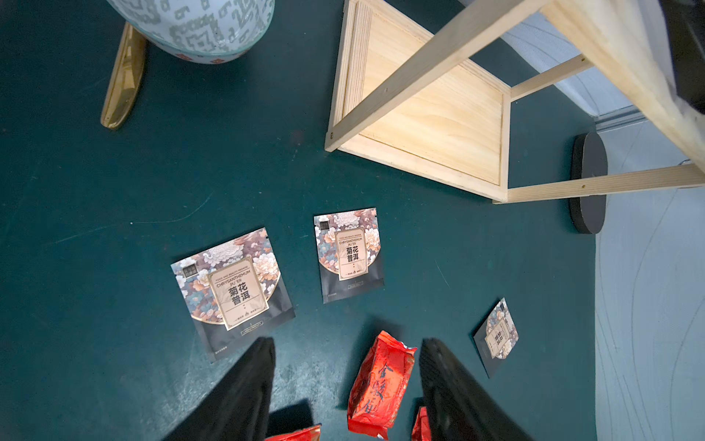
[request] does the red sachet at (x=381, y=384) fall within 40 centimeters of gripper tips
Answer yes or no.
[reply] Yes.
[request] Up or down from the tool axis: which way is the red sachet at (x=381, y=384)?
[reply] Down.
